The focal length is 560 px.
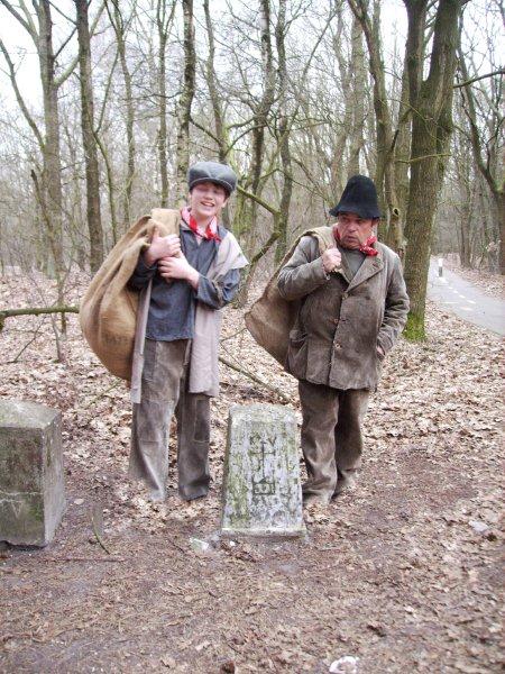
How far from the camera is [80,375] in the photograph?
683 cm

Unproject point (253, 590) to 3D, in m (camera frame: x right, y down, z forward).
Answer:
(0.00, 1.43, 3.15)

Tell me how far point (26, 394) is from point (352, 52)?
1298 centimetres

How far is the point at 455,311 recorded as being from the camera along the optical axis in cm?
1623

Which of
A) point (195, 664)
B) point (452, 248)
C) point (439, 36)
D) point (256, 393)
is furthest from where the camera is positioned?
point (452, 248)

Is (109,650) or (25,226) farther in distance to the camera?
(25,226)

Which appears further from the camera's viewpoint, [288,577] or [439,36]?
[439,36]

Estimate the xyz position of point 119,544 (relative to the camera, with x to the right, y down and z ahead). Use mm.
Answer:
(-853, 1328, 3584)

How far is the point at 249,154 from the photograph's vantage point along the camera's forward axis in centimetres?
1348

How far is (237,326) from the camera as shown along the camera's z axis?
10.8m

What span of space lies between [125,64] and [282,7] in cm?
468

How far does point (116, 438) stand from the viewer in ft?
16.9

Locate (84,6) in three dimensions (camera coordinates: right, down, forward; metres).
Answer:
(-3.26, -6.42, 10.85)

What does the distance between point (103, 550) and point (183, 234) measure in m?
2.08

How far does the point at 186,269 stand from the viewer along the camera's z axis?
347 centimetres

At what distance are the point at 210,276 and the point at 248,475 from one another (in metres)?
1.33

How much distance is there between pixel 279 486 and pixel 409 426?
269 centimetres

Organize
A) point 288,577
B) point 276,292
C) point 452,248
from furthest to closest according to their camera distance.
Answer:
1. point 452,248
2. point 276,292
3. point 288,577

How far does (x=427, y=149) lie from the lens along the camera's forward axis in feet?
30.4

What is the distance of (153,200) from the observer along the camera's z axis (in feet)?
74.1

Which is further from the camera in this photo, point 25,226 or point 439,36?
point 25,226

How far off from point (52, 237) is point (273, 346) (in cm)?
387

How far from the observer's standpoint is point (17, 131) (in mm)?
17312
